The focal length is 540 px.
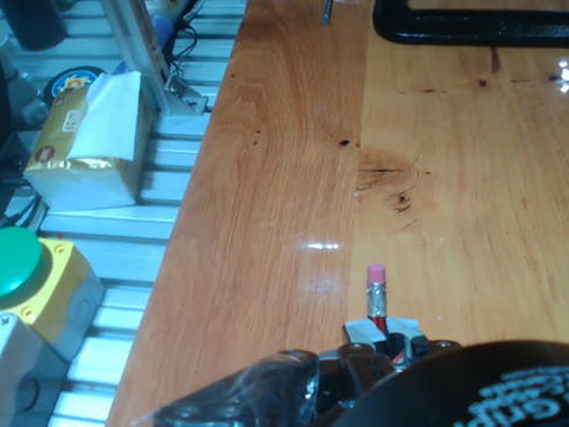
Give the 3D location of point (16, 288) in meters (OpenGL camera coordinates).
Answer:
(-0.183, -0.051, -0.368)

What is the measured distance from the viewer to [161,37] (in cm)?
65.9

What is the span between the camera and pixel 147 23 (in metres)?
0.523

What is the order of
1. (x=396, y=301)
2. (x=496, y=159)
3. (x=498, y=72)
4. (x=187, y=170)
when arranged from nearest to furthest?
1. (x=396, y=301)
2. (x=496, y=159)
3. (x=187, y=170)
4. (x=498, y=72)

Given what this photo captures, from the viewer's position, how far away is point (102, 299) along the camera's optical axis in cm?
45.3

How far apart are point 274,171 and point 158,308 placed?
173 mm

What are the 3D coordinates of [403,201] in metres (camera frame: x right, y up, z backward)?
(0.107, 0.011, -0.482)

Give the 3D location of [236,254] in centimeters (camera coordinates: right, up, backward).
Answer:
(-4.2, -3.5, -46.4)

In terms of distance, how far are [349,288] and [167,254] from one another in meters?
0.162

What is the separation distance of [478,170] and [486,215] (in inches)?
2.07

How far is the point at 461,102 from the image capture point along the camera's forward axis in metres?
0.554

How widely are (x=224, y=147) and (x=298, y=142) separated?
0.076m

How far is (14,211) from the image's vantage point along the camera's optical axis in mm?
500

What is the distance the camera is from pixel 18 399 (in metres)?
0.356

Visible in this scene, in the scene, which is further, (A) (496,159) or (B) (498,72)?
(B) (498,72)

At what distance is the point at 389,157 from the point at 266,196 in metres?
0.125

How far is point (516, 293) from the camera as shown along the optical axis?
413 mm

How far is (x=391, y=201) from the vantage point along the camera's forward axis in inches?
19.02

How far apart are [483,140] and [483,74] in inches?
4.04

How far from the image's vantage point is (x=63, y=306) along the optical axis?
401mm

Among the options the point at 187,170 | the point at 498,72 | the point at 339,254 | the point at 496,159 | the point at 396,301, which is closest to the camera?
the point at 396,301

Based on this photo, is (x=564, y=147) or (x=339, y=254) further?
(x=564, y=147)
